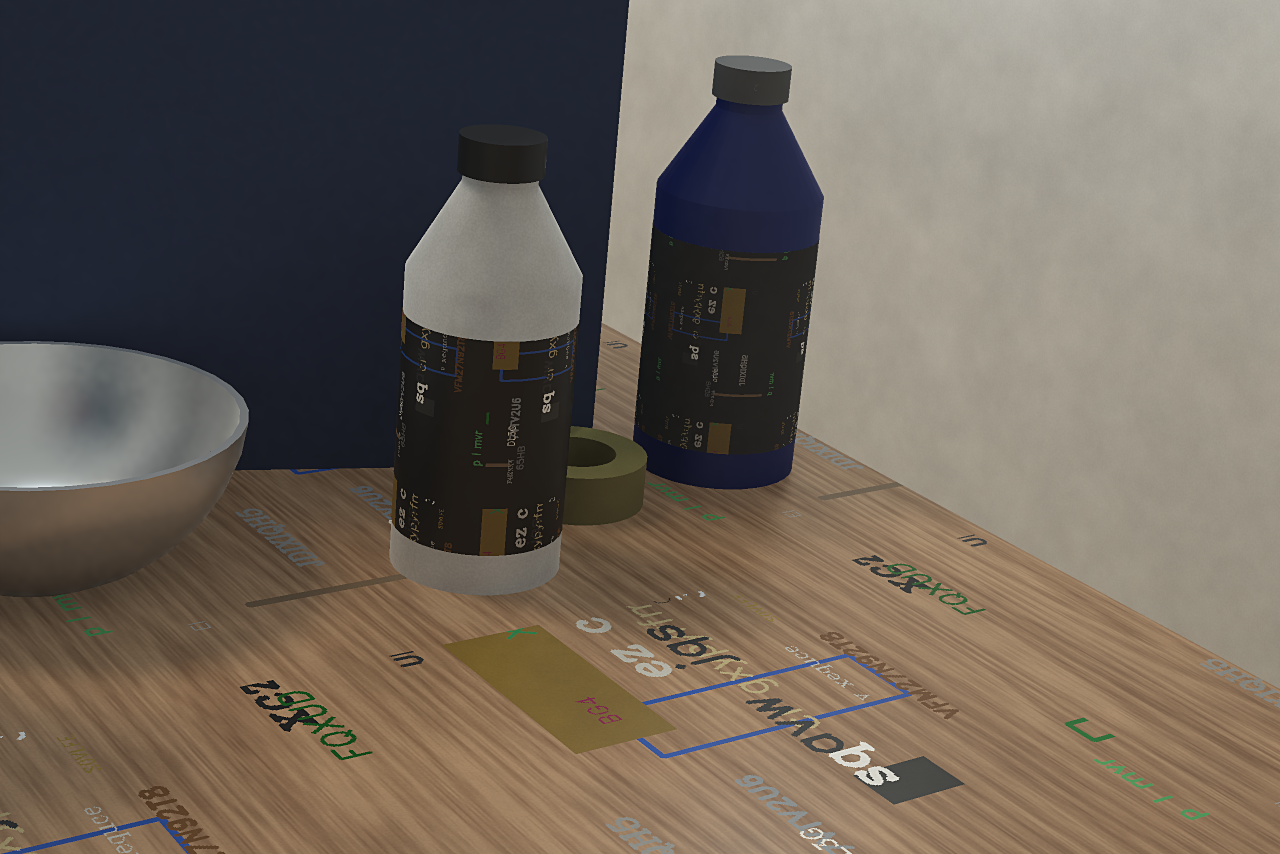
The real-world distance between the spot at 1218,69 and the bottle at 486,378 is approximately 46.8 cm.
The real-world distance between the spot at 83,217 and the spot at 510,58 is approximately 16.7 cm.
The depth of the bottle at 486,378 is 76.4 cm.
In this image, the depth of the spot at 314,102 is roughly 83.6 cm.
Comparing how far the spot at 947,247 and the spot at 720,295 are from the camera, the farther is the spot at 947,247.
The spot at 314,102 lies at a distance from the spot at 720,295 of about 17.1 cm.
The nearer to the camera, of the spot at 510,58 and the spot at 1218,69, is the spot at 510,58.
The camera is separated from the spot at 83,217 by 82.9 cm.
